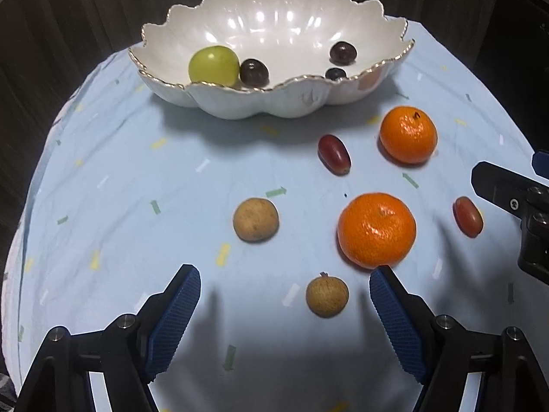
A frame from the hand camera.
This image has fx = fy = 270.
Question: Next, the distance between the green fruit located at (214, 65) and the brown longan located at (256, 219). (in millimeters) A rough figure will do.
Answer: 145 mm

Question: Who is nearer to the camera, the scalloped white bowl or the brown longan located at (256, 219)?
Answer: the brown longan

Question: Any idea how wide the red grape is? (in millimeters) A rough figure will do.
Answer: 20 mm

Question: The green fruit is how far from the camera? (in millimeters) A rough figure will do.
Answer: 206 mm

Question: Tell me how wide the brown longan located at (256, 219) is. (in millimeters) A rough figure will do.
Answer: 28 mm

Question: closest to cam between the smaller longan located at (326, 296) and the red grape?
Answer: the smaller longan

